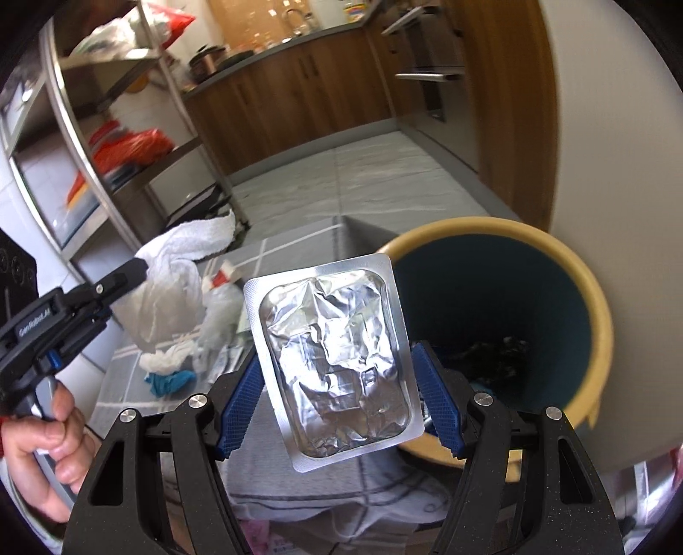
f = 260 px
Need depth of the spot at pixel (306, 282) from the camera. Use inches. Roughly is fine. 4 inches
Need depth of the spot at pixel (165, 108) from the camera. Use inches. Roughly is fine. 38 inches
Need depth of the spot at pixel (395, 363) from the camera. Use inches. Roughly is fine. 4 inches
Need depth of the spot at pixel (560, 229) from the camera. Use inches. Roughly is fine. 9 inches
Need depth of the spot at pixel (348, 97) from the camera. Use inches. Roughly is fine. 51 inches
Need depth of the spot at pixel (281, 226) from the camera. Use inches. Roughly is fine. 38 inches
